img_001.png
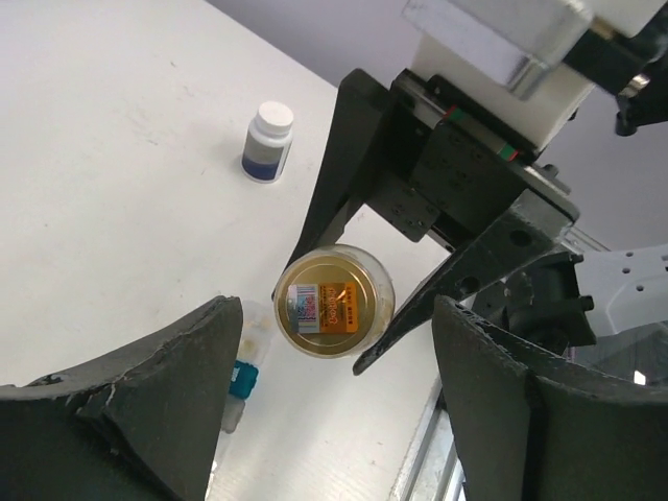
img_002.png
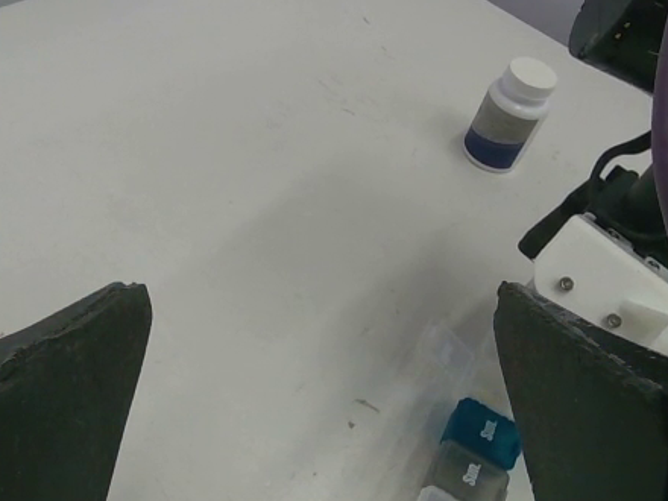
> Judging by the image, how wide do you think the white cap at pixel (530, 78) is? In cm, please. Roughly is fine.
4 centimeters
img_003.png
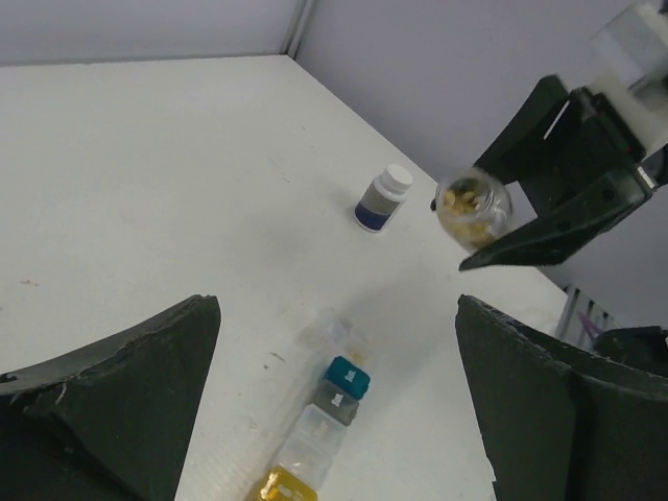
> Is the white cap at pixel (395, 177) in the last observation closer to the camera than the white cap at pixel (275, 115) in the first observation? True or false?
false
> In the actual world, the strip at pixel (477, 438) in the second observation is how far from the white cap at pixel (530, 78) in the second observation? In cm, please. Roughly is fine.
27 centimeters
